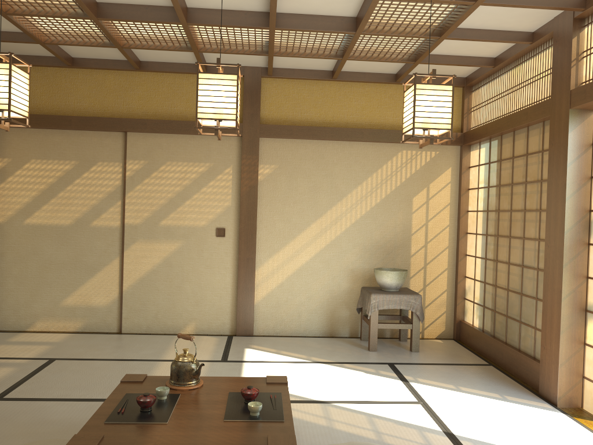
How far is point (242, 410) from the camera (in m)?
2.742
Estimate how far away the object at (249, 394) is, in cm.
279.1
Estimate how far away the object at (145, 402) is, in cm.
263.4
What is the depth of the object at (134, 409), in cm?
267.4
